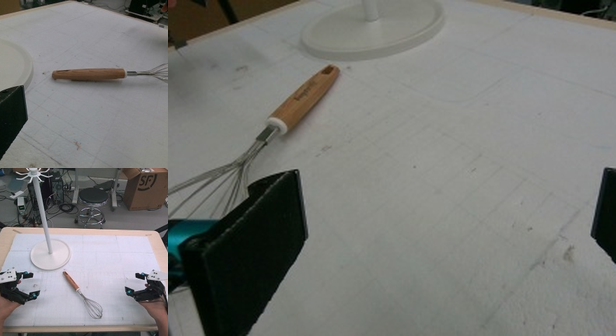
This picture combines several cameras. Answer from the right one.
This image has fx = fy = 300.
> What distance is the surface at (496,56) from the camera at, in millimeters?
Approx. 315 millimeters
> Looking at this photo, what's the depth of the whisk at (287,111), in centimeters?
Approx. 27.7 centimeters
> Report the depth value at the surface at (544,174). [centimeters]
Approx. 19.0 centimeters
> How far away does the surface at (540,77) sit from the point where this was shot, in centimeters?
Approx. 27.1 centimeters
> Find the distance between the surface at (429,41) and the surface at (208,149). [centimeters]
Approx. 27.3 centimeters
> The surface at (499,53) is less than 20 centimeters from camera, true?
No
